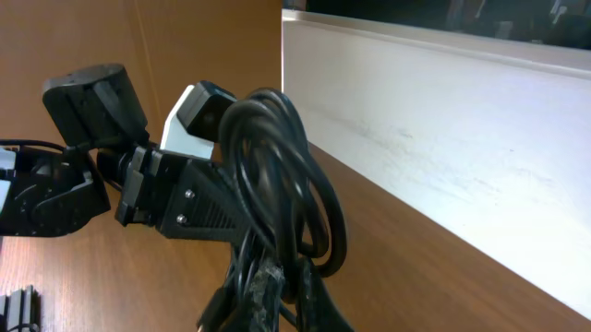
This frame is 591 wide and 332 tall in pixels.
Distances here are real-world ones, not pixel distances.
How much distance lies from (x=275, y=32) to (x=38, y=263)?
84.4 cm

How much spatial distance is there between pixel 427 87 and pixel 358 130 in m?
0.23

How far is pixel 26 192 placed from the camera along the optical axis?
9.62 inches

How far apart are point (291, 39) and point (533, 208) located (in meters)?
0.77

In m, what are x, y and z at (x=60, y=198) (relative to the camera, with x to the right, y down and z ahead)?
(-0.202, 0.030, 0.258)

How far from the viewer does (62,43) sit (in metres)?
0.66

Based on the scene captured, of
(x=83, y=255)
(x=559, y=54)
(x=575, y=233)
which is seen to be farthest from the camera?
(x=83, y=255)

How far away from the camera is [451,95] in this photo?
1.892ft

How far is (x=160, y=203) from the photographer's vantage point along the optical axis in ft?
0.79

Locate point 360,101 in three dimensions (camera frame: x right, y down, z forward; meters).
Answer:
(0.176, -0.163, 0.780)

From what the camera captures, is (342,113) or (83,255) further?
(342,113)

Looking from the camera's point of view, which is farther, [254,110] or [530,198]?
[530,198]

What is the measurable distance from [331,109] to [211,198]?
0.70 m

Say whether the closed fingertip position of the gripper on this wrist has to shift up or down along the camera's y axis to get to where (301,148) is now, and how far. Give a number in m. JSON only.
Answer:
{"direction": "up", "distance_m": 0.040}

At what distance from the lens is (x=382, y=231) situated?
66.5 cm

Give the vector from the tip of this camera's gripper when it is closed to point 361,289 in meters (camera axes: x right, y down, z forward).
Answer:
(0.124, 0.190, 0.444)

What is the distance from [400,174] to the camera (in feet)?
2.42

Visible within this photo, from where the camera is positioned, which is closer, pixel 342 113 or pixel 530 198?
pixel 530 198

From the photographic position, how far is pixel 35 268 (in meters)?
0.56

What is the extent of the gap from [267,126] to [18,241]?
0.79m

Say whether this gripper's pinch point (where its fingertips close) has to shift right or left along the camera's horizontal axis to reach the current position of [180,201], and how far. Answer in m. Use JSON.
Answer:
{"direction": "left", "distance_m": 0.089}

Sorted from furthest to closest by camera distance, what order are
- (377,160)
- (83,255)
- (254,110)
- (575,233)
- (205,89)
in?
(377,160) → (83,255) → (575,233) → (205,89) → (254,110)

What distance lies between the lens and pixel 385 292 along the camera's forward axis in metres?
0.53

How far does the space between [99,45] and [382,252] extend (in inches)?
31.35

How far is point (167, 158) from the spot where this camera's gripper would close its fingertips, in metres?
0.17

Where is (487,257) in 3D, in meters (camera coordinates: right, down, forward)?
(0.394, 0.189, 0.603)

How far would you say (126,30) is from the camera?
2.364 feet
